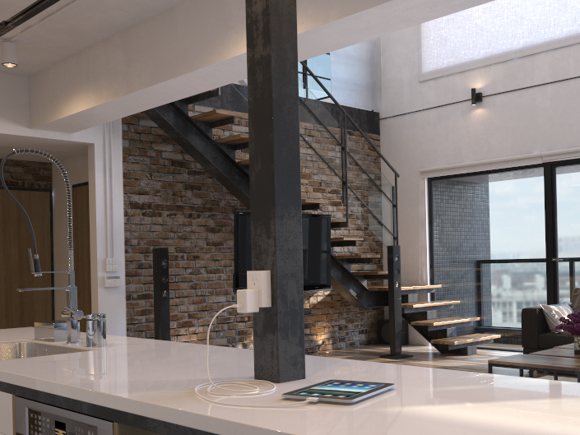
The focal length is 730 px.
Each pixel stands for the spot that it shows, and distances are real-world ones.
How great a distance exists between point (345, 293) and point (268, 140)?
631 centimetres

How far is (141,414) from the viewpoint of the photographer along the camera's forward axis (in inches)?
66.4

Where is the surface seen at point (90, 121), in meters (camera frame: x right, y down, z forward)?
(-1.61, -0.77, 6.04)

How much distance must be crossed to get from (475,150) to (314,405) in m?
7.15

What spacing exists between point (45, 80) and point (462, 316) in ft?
16.7

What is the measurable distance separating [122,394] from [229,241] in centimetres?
587

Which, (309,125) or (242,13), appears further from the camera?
(309,125)

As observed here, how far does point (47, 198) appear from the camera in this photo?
8.20 meters

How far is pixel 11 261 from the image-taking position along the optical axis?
788 centimetres

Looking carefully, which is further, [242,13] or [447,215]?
[447,215]

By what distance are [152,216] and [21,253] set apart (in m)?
1.85

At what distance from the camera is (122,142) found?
272 inches

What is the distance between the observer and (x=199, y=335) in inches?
288

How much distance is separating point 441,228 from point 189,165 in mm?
3180

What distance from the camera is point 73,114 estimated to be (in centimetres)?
577

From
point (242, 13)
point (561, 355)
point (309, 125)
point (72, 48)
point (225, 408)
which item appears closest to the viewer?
point (225, 408)

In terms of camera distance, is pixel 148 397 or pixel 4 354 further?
pixel 4 354

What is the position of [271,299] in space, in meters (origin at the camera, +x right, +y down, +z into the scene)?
(-0.05, 0.22, 1.91)

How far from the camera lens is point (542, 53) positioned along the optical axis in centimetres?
774

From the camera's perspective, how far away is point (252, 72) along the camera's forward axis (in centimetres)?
199

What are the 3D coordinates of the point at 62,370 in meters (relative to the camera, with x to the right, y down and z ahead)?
(-0.70, 0.47, 2.26)

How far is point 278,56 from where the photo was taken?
6.41 ft

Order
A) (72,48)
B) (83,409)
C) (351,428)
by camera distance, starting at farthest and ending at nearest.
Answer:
1. (72,48)
2. (83,409)
3. (351,428)
